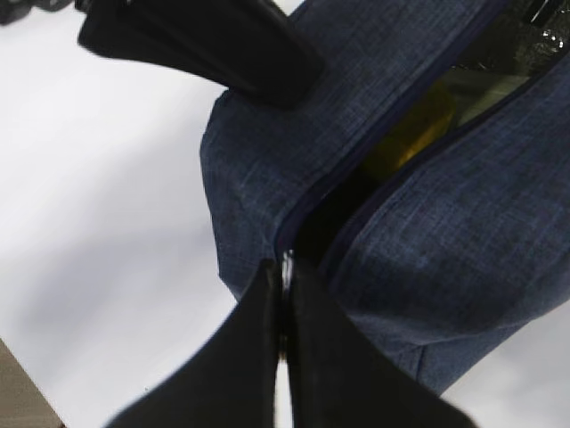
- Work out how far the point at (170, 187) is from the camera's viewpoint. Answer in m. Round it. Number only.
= 0.36
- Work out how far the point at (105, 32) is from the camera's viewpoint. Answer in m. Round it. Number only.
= 0.15
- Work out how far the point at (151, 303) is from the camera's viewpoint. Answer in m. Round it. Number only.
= 0.32
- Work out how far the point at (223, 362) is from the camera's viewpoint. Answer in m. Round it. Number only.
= 0.07
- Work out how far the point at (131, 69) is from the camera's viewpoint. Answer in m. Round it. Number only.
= 0.44
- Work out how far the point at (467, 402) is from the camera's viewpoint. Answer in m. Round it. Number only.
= 0.26
